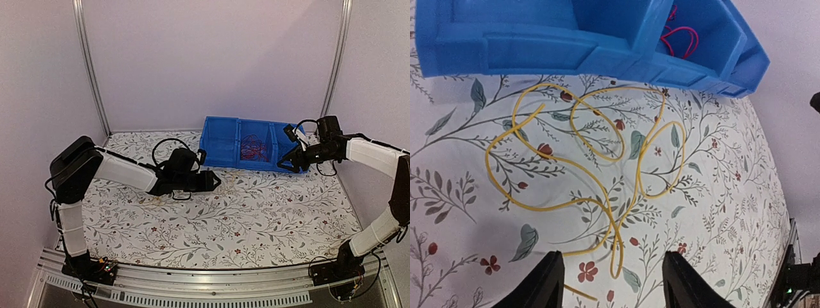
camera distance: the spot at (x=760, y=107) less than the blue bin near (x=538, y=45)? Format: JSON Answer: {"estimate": false}
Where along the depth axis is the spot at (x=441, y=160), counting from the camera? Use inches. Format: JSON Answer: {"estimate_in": 4.4}
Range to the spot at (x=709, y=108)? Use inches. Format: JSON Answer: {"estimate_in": 12.6}
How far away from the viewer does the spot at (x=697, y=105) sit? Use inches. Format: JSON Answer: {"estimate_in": 11.7}
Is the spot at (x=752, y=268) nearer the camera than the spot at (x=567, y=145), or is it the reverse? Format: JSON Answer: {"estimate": "spot at (x=567, y=145)"}
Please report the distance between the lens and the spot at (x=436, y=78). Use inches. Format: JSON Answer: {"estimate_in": 4.7}
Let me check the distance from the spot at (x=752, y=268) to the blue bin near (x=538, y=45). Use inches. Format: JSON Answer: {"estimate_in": 15.7}
